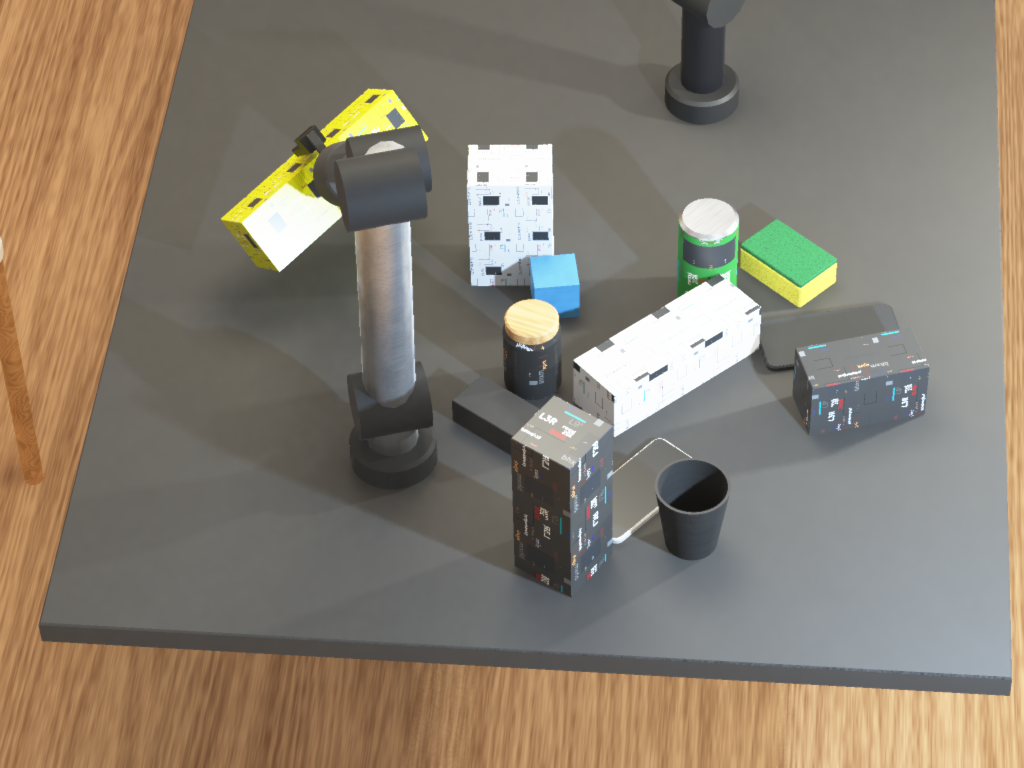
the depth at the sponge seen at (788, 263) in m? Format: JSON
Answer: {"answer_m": 3.54}
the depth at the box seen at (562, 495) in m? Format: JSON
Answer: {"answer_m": 3.15}
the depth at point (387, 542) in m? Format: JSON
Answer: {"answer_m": 3.32}
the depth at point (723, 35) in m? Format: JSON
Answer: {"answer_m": 3.70}
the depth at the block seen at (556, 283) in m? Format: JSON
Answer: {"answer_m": 3.51}
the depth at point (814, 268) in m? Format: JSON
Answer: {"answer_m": 3.54}
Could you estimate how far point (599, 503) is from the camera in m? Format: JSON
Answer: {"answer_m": 3.21}
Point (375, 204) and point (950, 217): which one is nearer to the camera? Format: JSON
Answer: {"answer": "point (375, 204)"}
